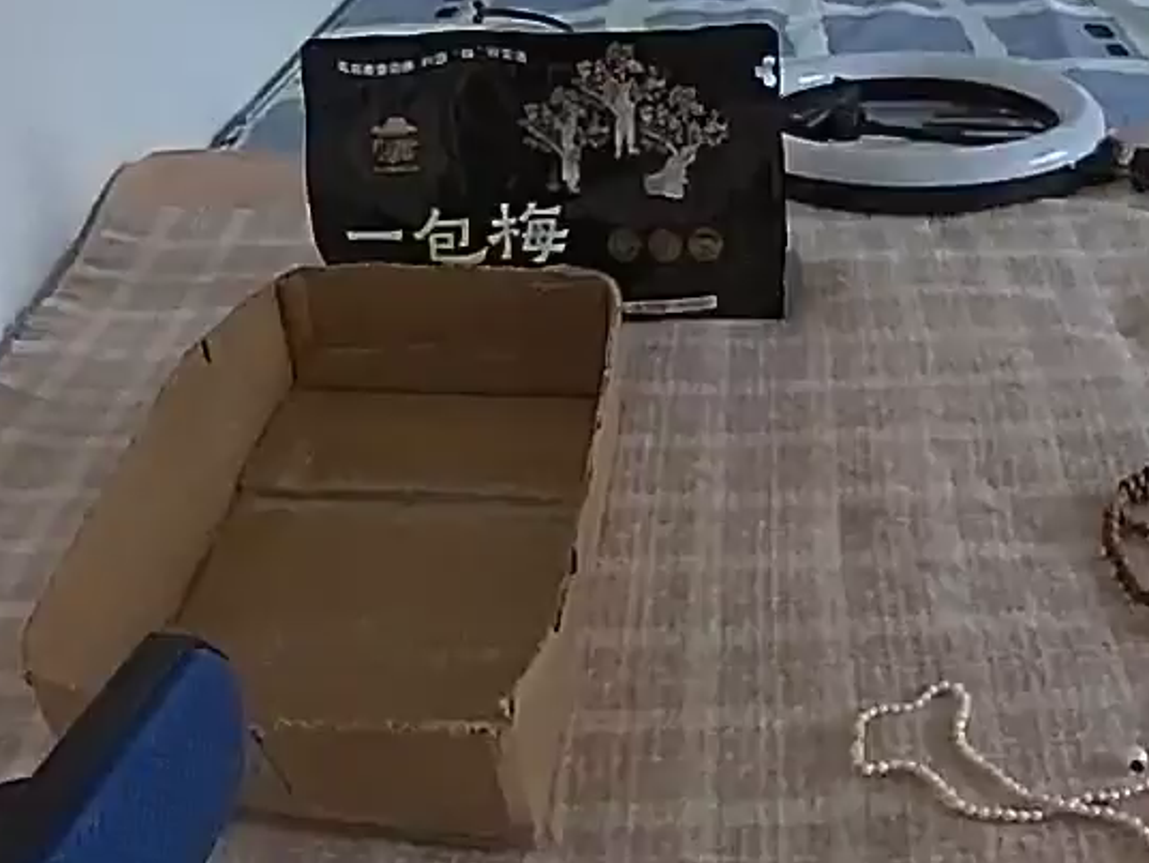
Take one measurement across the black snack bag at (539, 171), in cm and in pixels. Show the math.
Real span ≈ 23.5 cm
Edges: (307, 173), (782, 169)
Span in pixels = √((782 - 307)² + (173 - 169)²) = 475 px
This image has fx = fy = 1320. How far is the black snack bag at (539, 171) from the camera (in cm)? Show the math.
Depth = focal length · real span / span in pixels = 1320 · 23.5 / 475 = 65.3 cm
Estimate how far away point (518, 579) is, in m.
0.476
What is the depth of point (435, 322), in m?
0.572
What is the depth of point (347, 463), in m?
0.537
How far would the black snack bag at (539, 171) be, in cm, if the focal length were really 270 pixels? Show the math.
Depth = focal length · real span / span in pixels = 270 · 23.5 / 475 = 13.4 cm
